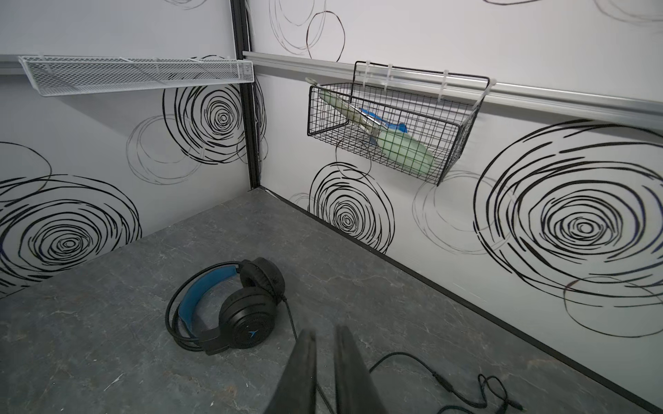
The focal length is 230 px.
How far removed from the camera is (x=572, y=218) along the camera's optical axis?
405mm

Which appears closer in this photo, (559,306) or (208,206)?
(559,306)

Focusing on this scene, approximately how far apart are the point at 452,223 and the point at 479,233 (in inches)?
2.19

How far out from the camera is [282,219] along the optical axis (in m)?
0.749

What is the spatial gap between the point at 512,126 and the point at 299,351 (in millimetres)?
512

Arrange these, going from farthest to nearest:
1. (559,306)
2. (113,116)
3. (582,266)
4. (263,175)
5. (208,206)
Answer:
(263,175) > (208,206) > (113,116) > (559,306) > (582,266)

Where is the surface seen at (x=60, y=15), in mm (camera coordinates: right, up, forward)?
(-507, 344, 446)

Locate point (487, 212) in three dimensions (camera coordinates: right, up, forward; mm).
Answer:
(344, -12, 487)

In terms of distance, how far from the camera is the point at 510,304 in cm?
51.2

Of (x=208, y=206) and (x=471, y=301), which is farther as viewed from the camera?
(x=208, y=206)

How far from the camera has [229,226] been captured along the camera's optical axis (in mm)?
700

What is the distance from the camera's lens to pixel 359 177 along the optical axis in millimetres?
666

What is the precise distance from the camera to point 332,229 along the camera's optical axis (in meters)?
0.772

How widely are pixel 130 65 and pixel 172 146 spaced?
21.6 centimetres

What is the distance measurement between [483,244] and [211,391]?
0.587 metres

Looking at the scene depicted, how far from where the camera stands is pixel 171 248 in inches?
24.02

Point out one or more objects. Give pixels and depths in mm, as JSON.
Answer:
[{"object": "black headphones", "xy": [244, 315], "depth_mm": 382}]

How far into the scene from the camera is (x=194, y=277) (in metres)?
0.507
